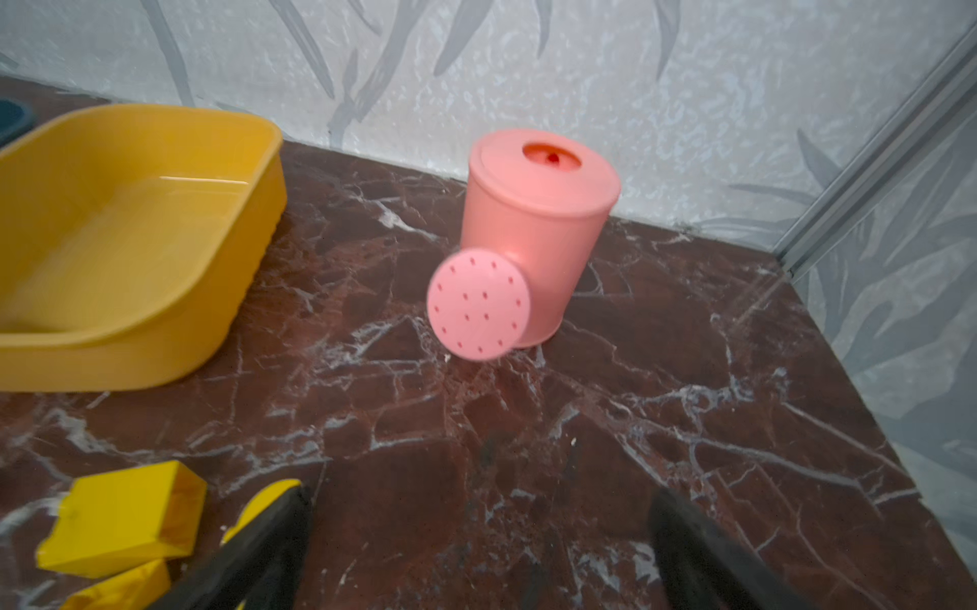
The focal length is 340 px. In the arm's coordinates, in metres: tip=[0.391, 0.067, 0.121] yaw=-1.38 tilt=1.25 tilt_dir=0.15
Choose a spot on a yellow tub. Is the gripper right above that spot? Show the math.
Yellow tub: at (144, 193)
Spot straight below the gripper: (444, 578)
Offset right in the picture ≈ -0.290 m
Offset up in the picture ≈ 0.264 m
Picture right, in the arm's axes = (cos(yaw), sin(yaw)) = (cos(-1.38), sin(-1.38)) = (0.190, -0.982)
Picture up, in the arm's axes = (-sin(yaw), cos(yaw)) = (0.982, 0.190)
Move = offset right × picture right + offset up × picture up = -0.290 × (0.190, -0.982) + 0.264 × (0.982, 0.190) = (0.204, 0.335) m
Goal = tip + move = (0.391, 0.067) + (0.204, 0.335) = (0.595, 0.402) m
Distance to move = √(0.204² + 0.335²) = 0.392 m
Lined up (within 0.02 m)? 0.392 ≥ 0.02, so no
